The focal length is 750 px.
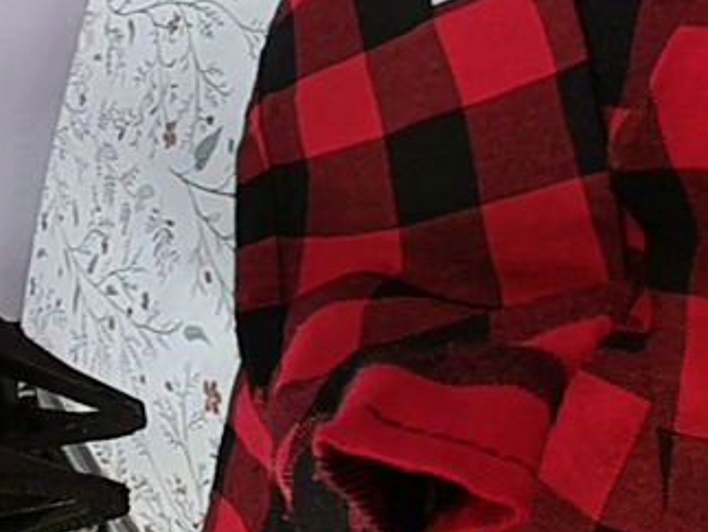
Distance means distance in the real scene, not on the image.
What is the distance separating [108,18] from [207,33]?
7.07 inches

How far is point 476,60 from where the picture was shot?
0.817ft

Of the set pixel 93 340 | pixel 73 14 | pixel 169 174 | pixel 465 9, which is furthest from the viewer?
pixel 73 14

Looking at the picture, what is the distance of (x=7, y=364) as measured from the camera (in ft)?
0.875

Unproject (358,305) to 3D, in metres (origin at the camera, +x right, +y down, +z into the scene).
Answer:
(0.002, 0.015, 0.278)

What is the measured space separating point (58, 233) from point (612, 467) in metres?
0.511

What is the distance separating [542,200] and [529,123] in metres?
0.026

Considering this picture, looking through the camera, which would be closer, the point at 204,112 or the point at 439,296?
the point at 439,296

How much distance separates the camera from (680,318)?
0.635 feet

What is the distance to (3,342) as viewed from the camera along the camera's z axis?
269 millimetres

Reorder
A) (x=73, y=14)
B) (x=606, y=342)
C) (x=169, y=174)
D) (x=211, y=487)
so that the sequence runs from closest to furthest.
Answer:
(x=606, y=342)
(x=211, y=487)
(x=169, y=174)
(x=73, y=14)

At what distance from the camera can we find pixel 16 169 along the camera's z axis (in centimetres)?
66.4

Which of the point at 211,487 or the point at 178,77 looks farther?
the point at 178,77

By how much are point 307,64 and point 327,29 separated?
0.058 feet

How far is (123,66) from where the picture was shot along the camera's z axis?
20.28 inches

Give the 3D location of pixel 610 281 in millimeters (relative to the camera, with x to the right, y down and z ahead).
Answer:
(77, 6, 216)

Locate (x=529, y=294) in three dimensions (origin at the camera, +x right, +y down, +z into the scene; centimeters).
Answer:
(5.7, 1.0, 23.8)

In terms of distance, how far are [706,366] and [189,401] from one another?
0.296 meters

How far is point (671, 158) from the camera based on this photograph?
18.3 centimetres

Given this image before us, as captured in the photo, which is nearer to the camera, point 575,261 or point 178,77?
point 575,261

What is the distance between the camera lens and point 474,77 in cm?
25.0

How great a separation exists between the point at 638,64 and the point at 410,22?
0.094m

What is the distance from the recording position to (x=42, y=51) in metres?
0.634
